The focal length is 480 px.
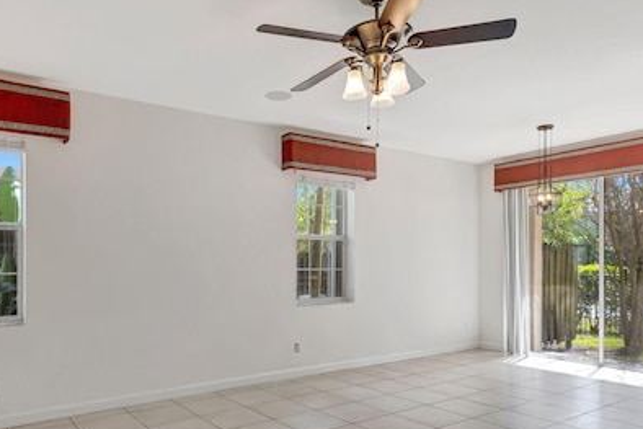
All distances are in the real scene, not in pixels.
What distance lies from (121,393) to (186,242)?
149 centimetres

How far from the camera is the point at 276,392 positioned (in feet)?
15.1

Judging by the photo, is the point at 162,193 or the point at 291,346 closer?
the point at 162,193

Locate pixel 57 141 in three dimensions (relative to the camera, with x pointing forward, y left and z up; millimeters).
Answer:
(3856, 2182, 602)

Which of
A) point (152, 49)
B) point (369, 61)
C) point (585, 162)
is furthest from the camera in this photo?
point (585, 162)

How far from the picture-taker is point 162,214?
4.38 metres

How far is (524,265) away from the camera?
22.2 feet

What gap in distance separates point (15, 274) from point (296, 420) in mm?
2566

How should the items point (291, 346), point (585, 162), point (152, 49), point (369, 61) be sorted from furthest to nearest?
point (585, 162)
point (291, 346)
point (152, 49)
point (369, 61)

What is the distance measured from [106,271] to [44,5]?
7.04ft

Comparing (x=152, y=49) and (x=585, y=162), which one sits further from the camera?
(x=585, y=162)

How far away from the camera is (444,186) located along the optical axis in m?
7.04

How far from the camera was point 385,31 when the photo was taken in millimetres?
2485

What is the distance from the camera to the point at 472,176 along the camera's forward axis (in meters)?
7.44

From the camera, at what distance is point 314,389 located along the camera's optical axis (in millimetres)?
4768

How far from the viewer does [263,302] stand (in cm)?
501

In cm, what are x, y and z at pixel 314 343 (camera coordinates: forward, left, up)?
(539, 10, -147)

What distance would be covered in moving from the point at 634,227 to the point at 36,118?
641cm

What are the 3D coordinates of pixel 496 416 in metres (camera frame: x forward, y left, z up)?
(4.05, -1.45, -1.70)

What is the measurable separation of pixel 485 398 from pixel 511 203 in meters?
3.23

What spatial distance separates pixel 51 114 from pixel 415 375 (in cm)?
448

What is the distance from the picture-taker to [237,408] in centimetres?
407

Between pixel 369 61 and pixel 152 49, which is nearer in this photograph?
pixel 369 61
